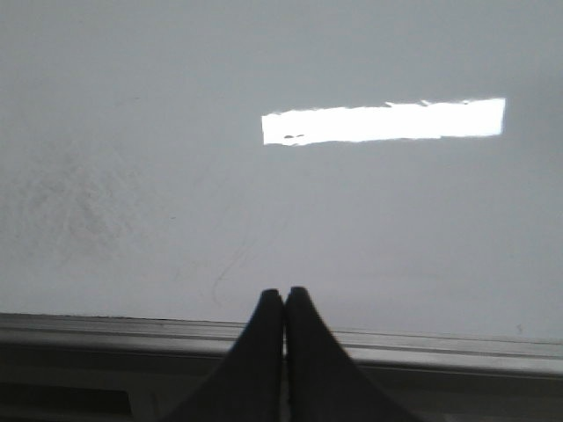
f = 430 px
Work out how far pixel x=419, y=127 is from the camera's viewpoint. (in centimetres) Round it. roughly 28 centimetres
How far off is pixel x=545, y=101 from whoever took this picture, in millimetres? roughly 274 millimetres
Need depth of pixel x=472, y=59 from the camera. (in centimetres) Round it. roughly 29 centimetres
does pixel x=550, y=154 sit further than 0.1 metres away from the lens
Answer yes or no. yes
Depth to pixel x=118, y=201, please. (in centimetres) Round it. roughly 31 centimetres
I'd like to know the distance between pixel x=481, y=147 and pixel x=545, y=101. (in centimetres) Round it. roughly 5 centimetres
